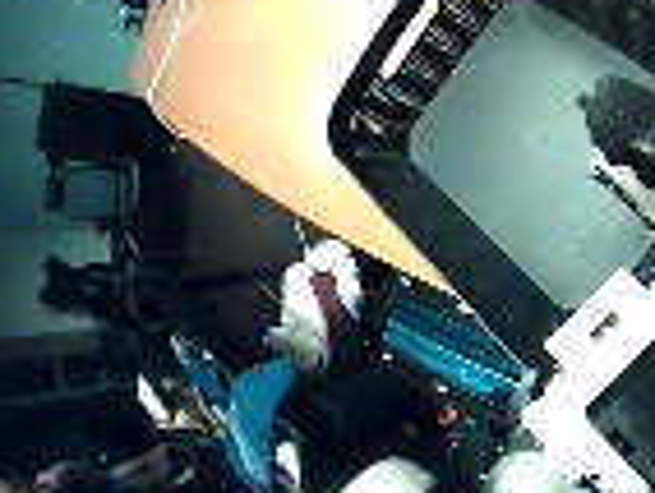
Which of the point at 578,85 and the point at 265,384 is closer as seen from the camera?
the point at 578,85

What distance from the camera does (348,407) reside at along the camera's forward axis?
647 millimetres

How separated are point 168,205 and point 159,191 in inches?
7.53

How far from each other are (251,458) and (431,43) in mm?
767

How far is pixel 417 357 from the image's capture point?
0.545 meters

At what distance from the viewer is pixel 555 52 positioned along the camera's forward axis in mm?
292

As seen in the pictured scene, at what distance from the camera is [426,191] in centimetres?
41.2

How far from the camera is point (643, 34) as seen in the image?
17.6 centimetres

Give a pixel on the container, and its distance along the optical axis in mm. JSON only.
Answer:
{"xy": [477, 29], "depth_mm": 353}

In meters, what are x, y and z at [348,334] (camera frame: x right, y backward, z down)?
(0.065, -1.305, 0.321)

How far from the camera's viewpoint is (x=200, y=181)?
130.73 inches

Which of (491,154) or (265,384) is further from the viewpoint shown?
(265,384)

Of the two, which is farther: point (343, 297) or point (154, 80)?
point (154, 80)

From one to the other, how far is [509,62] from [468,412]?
1.727 feet

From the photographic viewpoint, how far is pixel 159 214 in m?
4.055

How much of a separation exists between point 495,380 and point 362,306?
0.833 meters

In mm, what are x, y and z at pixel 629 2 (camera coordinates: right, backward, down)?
(223, -154, -192)

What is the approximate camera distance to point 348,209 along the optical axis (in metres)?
0.574
